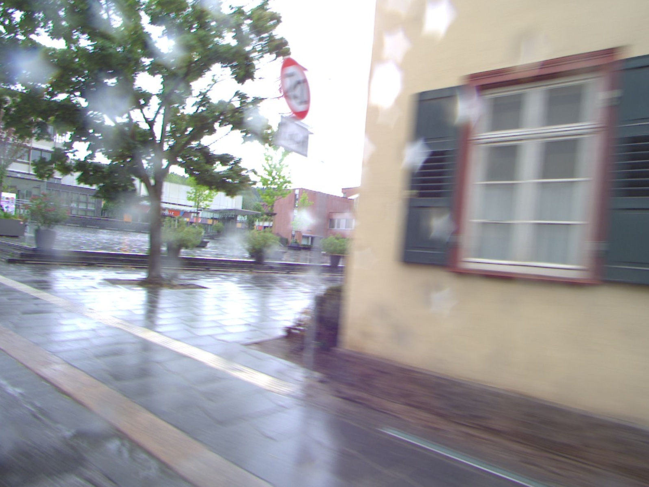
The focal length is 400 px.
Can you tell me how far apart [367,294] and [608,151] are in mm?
2174

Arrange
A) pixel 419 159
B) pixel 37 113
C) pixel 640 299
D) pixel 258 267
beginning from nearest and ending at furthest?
1. pixel 640 299
2. pixel 419 159
3. pixel 37 113
4. pixel 258 267

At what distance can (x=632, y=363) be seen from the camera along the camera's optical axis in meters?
2.65

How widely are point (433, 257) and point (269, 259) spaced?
1605cm

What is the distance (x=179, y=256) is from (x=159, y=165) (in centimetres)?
663

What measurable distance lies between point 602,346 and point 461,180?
1573 mm

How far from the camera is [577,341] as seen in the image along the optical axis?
283 centimetres

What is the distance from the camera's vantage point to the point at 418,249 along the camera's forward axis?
3.56m

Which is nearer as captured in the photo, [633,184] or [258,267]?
[633,184]

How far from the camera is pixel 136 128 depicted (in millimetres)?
9973

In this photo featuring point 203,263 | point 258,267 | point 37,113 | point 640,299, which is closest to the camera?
point 640,299

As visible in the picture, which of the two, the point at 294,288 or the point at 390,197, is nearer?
the point at 390,197

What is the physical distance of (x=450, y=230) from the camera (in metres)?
3.38

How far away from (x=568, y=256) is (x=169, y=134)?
35.2 feet

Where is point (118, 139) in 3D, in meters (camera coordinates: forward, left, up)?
(8.89, 4.53, 2.19)

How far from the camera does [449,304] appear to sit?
133 inches

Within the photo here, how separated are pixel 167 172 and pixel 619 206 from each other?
387 inches

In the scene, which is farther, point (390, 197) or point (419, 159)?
point (390, 197)

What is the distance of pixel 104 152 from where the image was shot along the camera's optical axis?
9.28m

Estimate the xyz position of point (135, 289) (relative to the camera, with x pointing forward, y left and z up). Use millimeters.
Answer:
(9171, 4334, -1031)

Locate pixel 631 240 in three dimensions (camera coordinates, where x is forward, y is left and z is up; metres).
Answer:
(2.66, -2.05, 0.02)

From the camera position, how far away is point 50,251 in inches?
506

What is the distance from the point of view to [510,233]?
10.9ft
